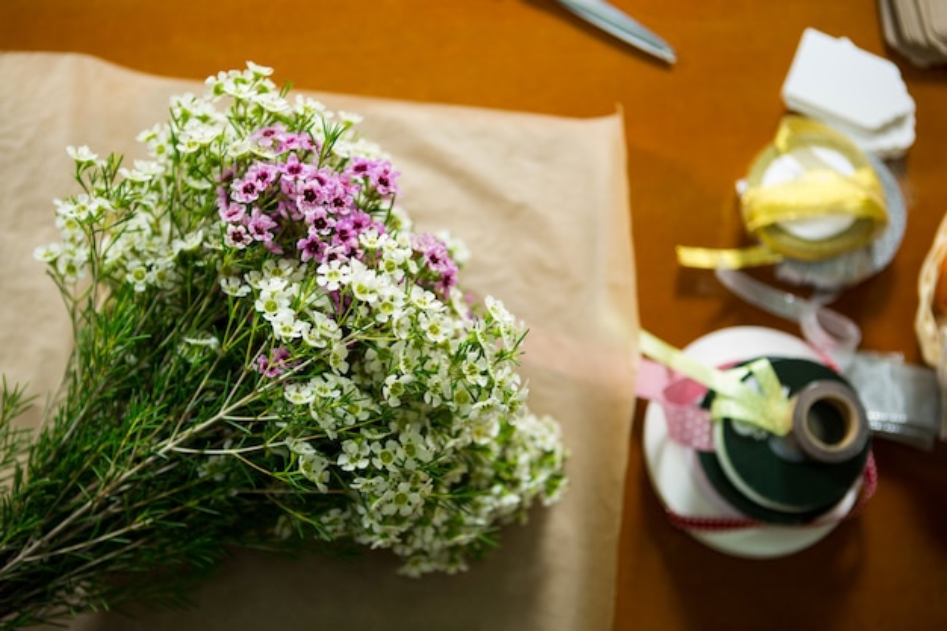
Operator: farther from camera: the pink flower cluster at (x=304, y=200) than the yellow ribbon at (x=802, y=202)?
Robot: no
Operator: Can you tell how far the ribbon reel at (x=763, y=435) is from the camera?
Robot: 24.4 in
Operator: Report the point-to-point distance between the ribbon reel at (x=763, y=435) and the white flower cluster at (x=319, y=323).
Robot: 9.7 in
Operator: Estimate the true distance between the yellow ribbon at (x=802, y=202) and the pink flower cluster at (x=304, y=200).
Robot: 11.7 in
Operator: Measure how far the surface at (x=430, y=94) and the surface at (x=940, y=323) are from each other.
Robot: 11.4 in
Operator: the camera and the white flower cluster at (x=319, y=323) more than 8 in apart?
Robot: yes
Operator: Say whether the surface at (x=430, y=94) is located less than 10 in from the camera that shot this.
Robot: no
